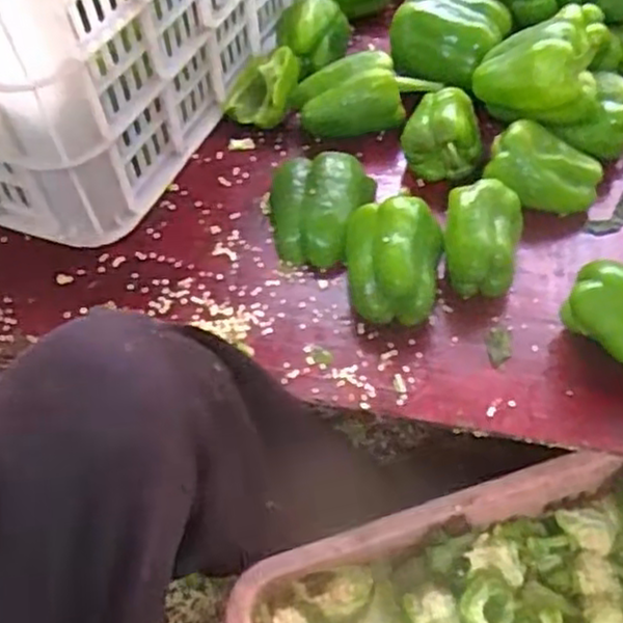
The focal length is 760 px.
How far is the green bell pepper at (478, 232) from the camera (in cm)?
63.0
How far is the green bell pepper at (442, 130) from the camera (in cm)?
71.0
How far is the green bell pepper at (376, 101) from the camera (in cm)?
73.7
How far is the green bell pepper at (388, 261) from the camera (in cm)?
61.5
